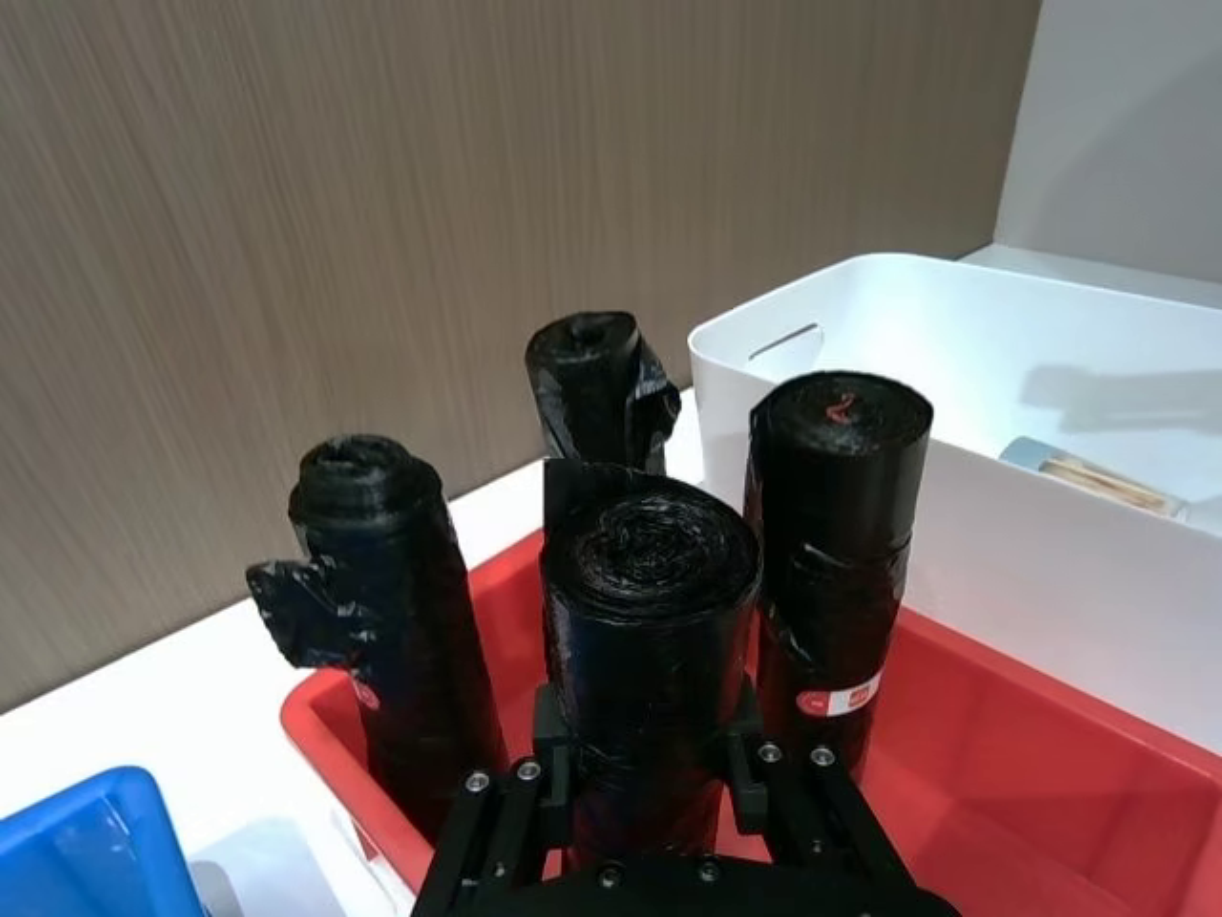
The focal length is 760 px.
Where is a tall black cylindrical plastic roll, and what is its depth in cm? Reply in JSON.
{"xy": [375, 606], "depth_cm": 19.9}
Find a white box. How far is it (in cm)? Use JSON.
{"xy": [1096, 591], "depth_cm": 25.4}
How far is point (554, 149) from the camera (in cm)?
43.0
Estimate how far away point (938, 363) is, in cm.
46.2
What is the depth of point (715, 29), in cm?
47.3
